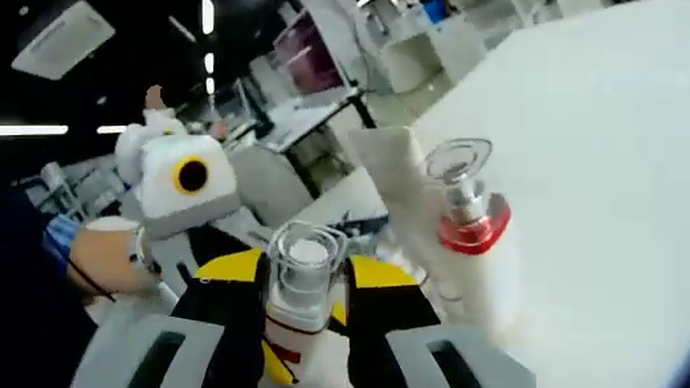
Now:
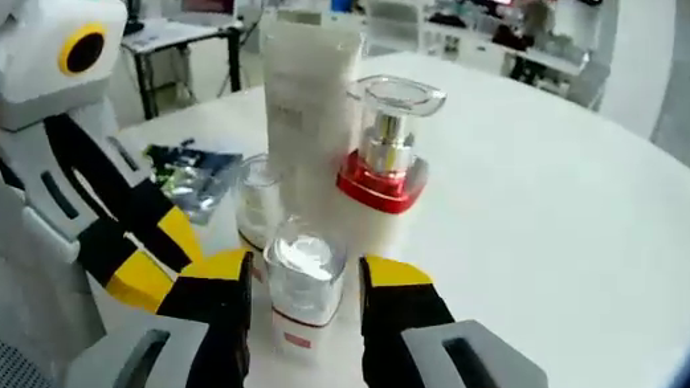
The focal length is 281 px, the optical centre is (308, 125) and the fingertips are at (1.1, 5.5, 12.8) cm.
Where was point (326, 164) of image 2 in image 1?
[430, 225]
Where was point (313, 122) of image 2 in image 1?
[410, 196]
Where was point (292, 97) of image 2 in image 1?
[387, 182]
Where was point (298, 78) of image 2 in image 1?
[386, 168]
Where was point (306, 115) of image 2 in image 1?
[404, 192]
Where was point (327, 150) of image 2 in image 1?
[425, 216]
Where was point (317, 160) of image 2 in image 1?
[422, 224]
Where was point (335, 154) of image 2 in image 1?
[433, 216]
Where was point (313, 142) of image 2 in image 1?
[415, 212]
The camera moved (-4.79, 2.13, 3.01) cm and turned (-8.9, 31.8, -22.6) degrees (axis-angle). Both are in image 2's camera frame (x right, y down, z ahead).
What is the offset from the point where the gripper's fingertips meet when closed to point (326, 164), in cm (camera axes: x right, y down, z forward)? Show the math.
In image 1: (430, 225)
Lens distortion: too large to triangulate
Estimated depth ≈ 13.8 cm
Right of the camera = (x − centre x) × depth / focal length = (326 − 308) × 13.8 / 281 = 0.9 cm
Down from the camera = (y − centre y) × depth / focal length = (164 − 125) × 13.8 / 281 = 1.9 cm
Offset = (right, down, depth) − fingertips = (0.9, 1.9, 13.8) − (1.1, 5.5, 12.8) = (-0.2, -3.6, 1.0) cm
Would closing now pinch that exact spot? no
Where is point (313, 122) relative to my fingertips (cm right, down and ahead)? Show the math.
In image 1: (410, 196)
Lens distortion: small
With the camera's turn undone = (410, 196) rotated by (8.9, -31.8, 22.6) degrees = (227, 152)
Shift in x = 227 − 313 = -86 px
Pixels from centre = 227 − 308 = -81 px
Depth = (focal length × move right − pixels from centre × move ahead) / shift = (281 × (-4.79) − (-81) × 3.01) / (-86) = (-1345.99 − (-243.81)) / (-86) = -1102.18 / (-86) = 12.8 cm
Right of the camera = (x − centre x) × depth / focal length = (313 − 308) × 12.8 / 281 = 0.2 cm
Down from the camera = (y − centre y) × depth / focal length = (122 − 125) × 12.8 / 281 = -0.1 cm
Offset = (right, down, depth) − fingertips = (0.2, -0.1, 12.8) − (1.1, 5.5, 12.8) = (-0.9, -5.6, 0.0) cm
Would closing now pinch that exact spot? no
